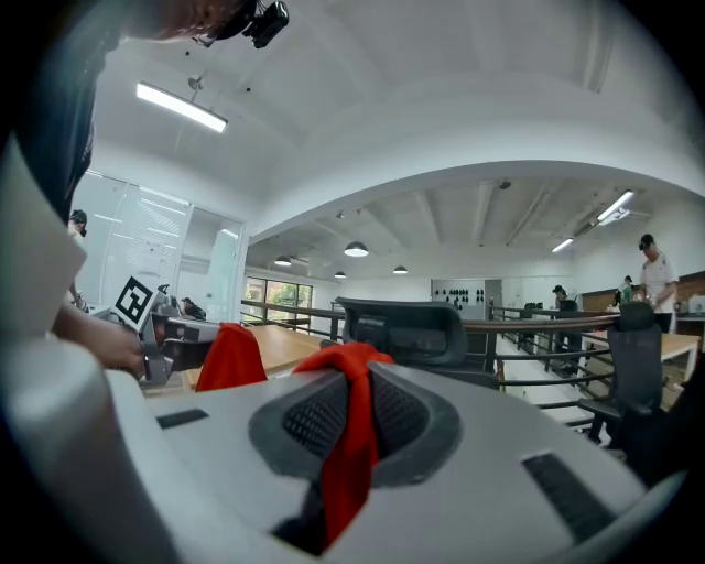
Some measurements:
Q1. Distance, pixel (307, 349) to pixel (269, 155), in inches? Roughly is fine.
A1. 135 inches

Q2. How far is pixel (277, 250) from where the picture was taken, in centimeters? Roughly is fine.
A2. 613 centimeters

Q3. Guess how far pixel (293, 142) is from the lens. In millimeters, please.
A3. 2249 millimeters

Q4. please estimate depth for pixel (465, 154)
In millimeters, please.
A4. 1047 millimeters

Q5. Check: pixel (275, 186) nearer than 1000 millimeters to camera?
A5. no

